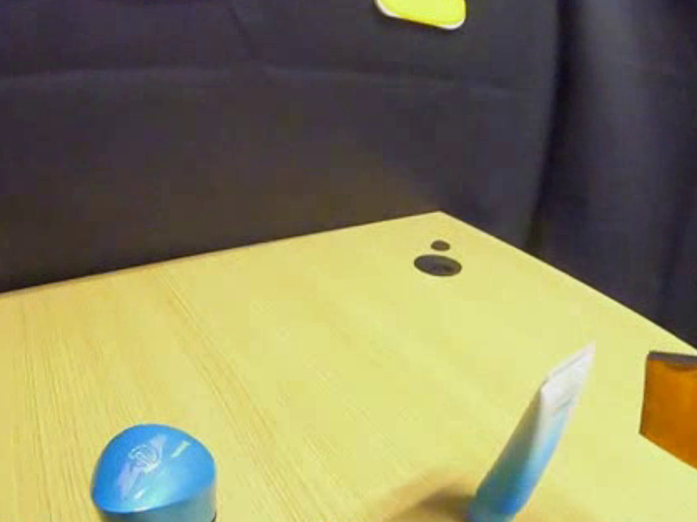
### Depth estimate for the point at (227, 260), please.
roughly 57.0 cm

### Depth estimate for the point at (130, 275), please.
roughly 51.4 cm

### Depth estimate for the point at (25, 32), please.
roughly 33.5 cm

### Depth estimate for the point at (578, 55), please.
roughly 75.9 cm

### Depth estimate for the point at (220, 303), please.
roughly 49.1 cm

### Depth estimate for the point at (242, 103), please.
roughly 48.3 cm

